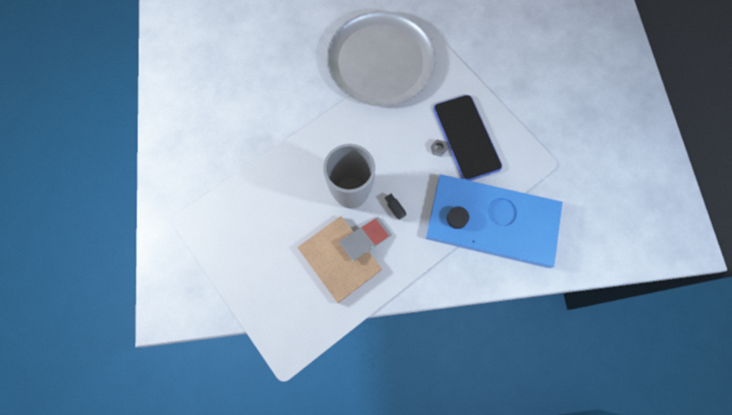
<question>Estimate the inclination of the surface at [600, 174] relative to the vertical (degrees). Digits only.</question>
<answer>90</answer>
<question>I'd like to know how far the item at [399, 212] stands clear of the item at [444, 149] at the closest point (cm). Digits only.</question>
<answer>11.0</answer>
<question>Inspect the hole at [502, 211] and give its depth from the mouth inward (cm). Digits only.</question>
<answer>0.7</answer>
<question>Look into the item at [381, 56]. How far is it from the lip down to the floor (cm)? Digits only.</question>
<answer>1.3</answer>
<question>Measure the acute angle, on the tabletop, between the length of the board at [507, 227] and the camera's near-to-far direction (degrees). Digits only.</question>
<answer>77</answer>
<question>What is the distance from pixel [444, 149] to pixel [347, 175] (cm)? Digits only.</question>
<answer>18.2</answer>
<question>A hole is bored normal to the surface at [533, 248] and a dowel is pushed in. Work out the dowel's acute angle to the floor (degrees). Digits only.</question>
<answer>90</answer>
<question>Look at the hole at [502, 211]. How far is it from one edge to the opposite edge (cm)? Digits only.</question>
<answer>5.0</answer>
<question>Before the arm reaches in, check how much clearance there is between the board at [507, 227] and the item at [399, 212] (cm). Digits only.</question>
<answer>4.1</answer>
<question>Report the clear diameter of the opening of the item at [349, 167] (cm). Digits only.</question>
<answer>7.1</answer>
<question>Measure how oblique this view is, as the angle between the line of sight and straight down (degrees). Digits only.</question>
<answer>17</answer>
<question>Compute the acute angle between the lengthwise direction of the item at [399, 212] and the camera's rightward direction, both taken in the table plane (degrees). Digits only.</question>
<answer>56</answer>
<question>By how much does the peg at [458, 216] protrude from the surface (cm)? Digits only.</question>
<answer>1.7</answer>
